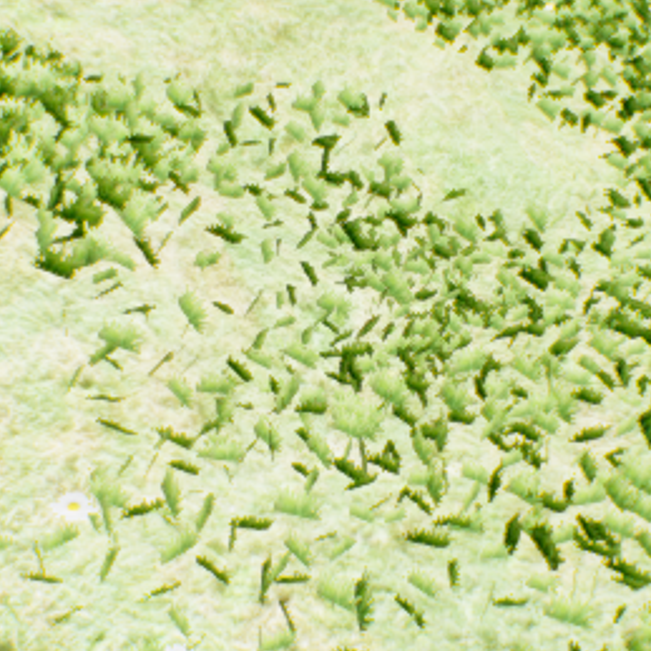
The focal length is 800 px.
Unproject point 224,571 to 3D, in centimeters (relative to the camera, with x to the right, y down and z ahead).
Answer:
(-22, 55, 184)

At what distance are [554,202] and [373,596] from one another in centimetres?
198

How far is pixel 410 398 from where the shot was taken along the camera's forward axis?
2.46 meters

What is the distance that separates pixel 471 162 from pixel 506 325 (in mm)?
840

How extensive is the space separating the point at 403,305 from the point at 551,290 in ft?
2.26

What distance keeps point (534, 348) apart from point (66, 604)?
1689 millimetres

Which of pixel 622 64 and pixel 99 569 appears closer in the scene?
pixel 99 569

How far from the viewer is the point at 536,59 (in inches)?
141

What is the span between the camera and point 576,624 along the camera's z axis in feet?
6.53

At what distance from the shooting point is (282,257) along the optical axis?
2591 mm

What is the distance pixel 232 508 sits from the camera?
2.05m

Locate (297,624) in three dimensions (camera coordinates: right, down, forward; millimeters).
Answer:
(-61, 676, 1866)

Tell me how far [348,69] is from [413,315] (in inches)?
49.4

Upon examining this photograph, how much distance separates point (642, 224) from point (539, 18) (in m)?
1.32

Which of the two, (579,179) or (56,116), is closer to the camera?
(56,116)

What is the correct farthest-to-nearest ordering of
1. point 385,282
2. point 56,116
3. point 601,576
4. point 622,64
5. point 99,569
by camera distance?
point 622,64
point 385,282
point 56,116
point 601,576
point 99,569

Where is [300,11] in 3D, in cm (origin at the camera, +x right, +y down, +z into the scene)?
(-10, -136, 340)

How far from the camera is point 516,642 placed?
1.93m

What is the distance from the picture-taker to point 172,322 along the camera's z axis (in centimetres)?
228

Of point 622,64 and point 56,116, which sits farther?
point 622,64

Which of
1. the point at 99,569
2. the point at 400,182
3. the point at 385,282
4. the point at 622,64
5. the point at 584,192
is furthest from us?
the point at 622,64

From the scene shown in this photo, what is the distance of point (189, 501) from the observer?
2.04 metres

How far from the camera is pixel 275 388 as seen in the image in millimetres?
2297
